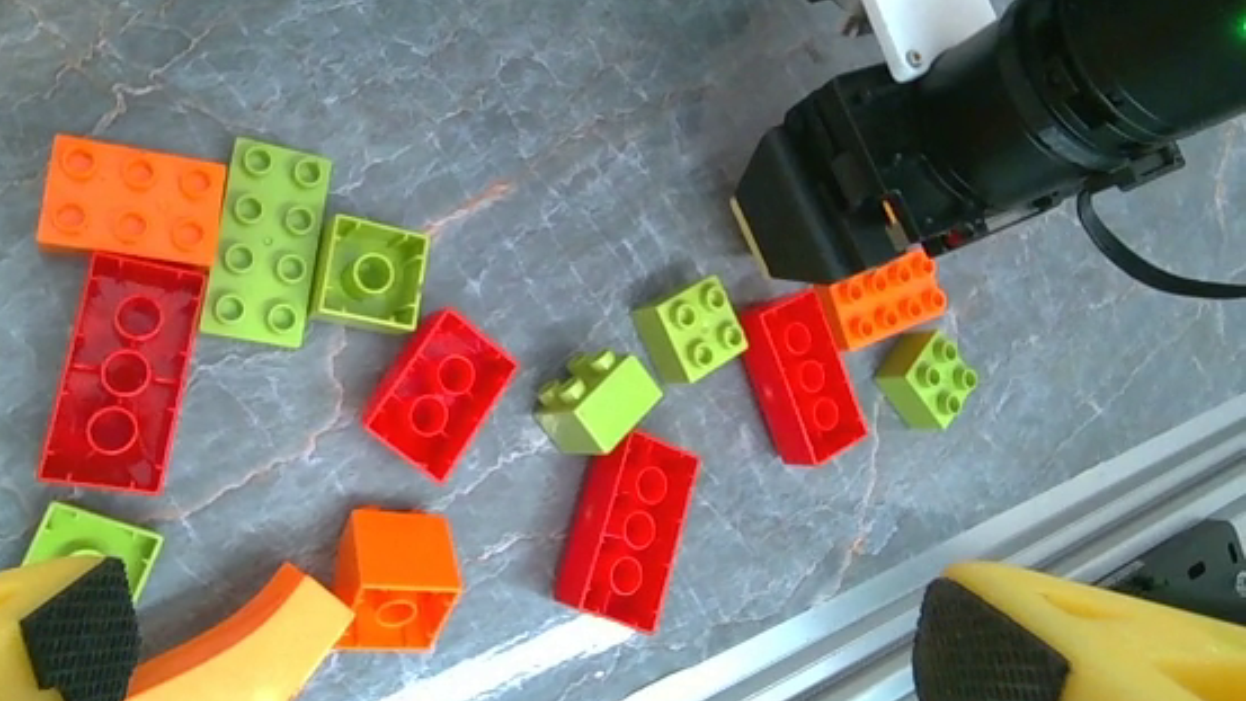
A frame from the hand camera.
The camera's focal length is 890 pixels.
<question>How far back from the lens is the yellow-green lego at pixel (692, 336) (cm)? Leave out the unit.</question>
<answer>33.2</answer>
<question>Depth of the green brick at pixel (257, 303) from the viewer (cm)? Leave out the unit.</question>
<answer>27.5</answer>
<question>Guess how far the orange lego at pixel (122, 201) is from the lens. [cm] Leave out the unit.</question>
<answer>25.5</answer>
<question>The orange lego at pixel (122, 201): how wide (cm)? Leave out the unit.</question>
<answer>3.0</answer>
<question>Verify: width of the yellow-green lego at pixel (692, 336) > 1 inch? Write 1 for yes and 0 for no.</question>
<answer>1</answer>
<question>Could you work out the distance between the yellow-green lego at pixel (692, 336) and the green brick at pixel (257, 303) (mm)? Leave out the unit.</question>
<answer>158</answer>
